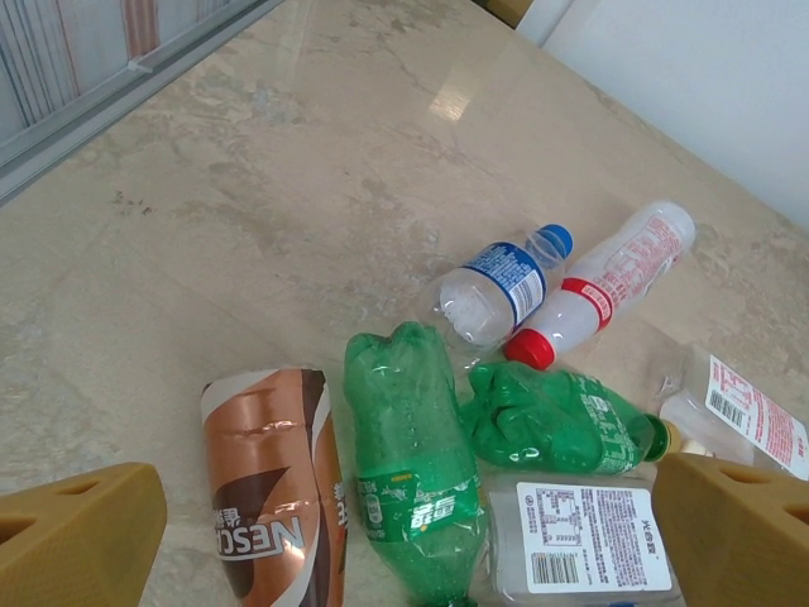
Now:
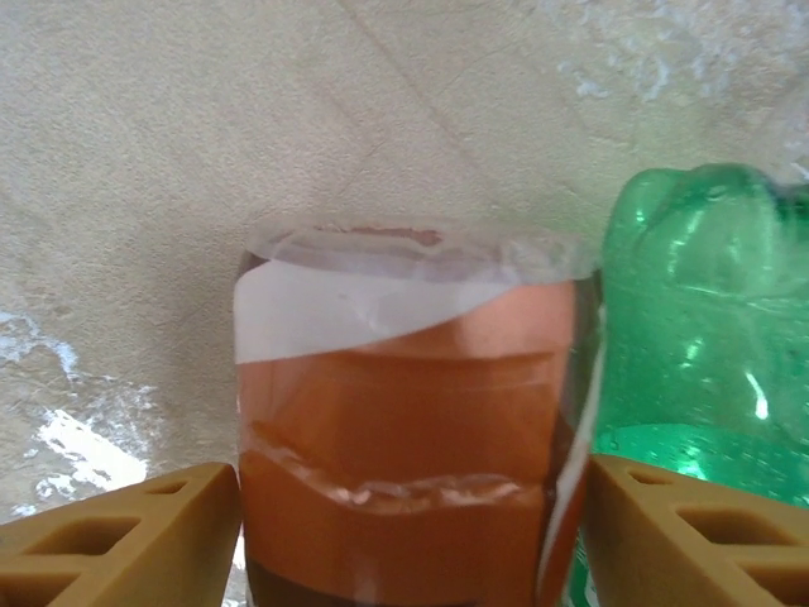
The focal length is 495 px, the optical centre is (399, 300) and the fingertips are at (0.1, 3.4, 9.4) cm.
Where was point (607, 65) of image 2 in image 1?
[339, 312]
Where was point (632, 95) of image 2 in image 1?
[353, 321]
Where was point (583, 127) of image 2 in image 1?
[335, 337]
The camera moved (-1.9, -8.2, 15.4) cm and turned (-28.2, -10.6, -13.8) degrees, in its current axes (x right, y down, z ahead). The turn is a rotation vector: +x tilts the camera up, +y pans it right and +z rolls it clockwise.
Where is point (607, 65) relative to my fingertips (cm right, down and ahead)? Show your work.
In image 1: (339, 312)
Lens distortion: small
Without the rotation = (339, 312) rotated by (28.2, 10.6, 13.8) degrees = (461, 47)
Shift in x = 461 - 607 = -146 px
Pixels from centre = 461 - 399 = 62 px
Depth = (focal length * move right - pixels from centre * move ahead) / shift = (495 * (-1.9) - 62 * 15.4) / (-146) = (-940.5 - 954.8) / (-146) = -1895.3 / (-146) = 13.0 cm
Right of the camera = (x - centre x) * depth / focal length = (607 - 399) * 13.0 / 495 = 5.5 cm
Down from the camera = (y - centre y) * depth / focal length = (65 - 300) * 13.0 / 495 = -6.2 cm
From the fingertips = (right, down, depth) - fingertips = (5.5, -6.2, 13.0) - (0.1, 3.4, 9.4) = (5.4, -9.6, 3.6) cm
Is that point where the fingertips would close? no
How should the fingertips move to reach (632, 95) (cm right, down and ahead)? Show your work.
In image 1: (353, 321)
Lens distortion: small
Without the rotation = (353, 321) rotated by (28.2, 10.6, 13.8) degrees = (474, 61)
Shift in x = 474 - 632 = -158 px
Pixels from centre = 474 - 399 = 75 px
Depth = (focal length * move right - pixels from centre * move ahead) / shift = (495 * (-1.9) - 75 * 15.4) / (-158) = (-940.5 - 1155) / (-158) = -2095.5 / (-158) = 13.3 cm
Right of the camera ≈ 6.4 cm
Down from the camera ≈ -5.6 cm
From the fingertips = (right, down, depth) - fingertips = (6.4, -5.6, 13.3) - (0.1, 3.4, 9.4) = (6.3, -9.0, 3.9) cm
Is that point where the fingertips would close? no
